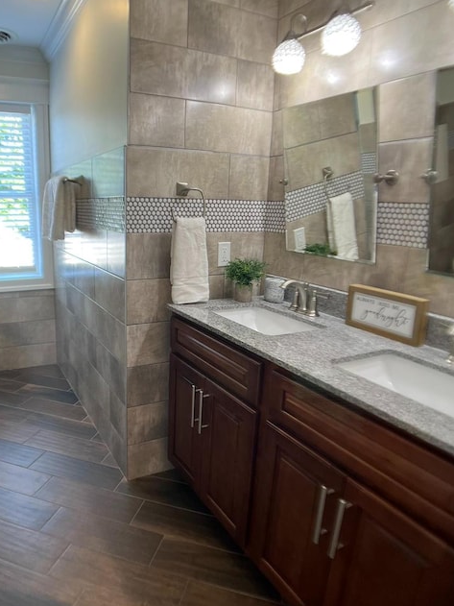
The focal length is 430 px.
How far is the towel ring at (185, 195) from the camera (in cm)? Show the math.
Endpoints: (186, 182), (186, 217)
Physical size ≈ 16.3 cm
Size in pixels = 217 − 182 = 35 px
Distance = focal length × physical size / size in pixels = 430 × 16.3 / 35 = 200.3 cm
